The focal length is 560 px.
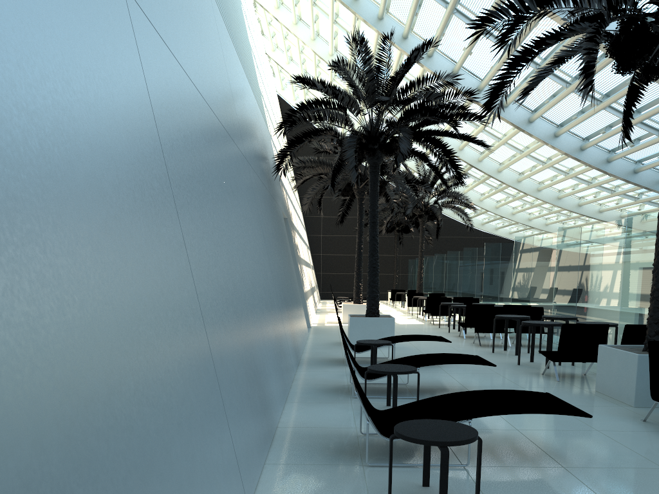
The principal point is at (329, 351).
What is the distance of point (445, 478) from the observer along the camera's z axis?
349 centimetres

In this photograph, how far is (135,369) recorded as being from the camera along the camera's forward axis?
2220 mm

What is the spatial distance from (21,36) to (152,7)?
8.34ft

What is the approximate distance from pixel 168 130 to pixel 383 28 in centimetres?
1667

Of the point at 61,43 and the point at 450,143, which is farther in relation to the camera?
the point at 450,143

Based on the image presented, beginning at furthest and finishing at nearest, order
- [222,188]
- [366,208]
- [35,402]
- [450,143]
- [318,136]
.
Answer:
[366,208]
[450,143]
[318,136]
[222,188]
[35,402]

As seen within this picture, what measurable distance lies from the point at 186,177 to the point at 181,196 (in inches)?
13.5

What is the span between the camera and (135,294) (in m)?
2.40

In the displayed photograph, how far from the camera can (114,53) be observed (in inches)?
111

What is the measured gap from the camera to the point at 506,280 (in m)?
17.1

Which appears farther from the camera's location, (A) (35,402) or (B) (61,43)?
(B) (61,43)

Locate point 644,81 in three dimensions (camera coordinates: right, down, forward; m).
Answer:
(4.22, -3.62, 7.52)

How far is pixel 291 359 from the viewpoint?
8620 mm

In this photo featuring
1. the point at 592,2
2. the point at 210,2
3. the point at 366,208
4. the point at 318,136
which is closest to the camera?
the point at 592,2

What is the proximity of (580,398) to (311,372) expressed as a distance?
396 centimetres

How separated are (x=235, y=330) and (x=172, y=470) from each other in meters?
2.22

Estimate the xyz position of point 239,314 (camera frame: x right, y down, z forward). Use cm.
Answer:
(-78, -32, 487)

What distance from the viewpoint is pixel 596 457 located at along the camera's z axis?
4.85m

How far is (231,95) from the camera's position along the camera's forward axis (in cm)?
796

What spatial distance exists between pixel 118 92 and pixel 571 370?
338 inches

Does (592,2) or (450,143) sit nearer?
(592,2)

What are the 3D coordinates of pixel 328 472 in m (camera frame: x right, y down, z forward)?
(-0.01, 0.95, 4.40)

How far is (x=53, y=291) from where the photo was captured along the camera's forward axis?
1.69 meters
